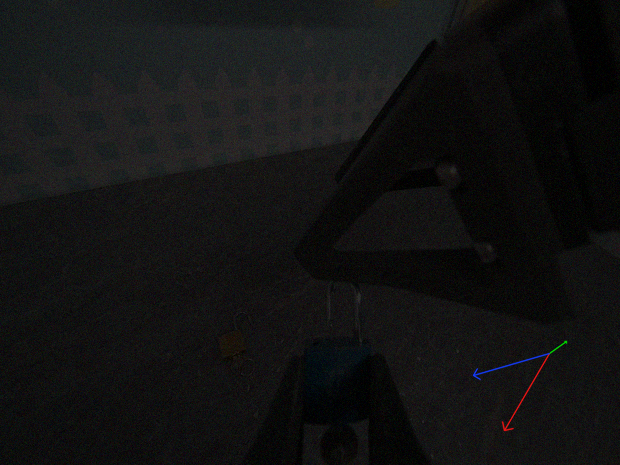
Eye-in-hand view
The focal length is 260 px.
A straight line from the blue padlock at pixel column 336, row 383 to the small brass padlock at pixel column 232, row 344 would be 9.3 in long.
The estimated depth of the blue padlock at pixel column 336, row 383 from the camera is 3.6 in.
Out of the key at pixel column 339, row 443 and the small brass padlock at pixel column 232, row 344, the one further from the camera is the small brass padlock.
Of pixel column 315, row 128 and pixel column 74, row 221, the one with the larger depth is pixel column 315, row 128.
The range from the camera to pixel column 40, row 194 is 19.2 in.
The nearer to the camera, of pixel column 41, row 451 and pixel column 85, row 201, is pixel column 41, row 451.
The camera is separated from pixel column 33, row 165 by 18.1 in.
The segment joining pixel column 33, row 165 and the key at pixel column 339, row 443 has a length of 24.0 in.
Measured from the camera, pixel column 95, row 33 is 15.6 in away.
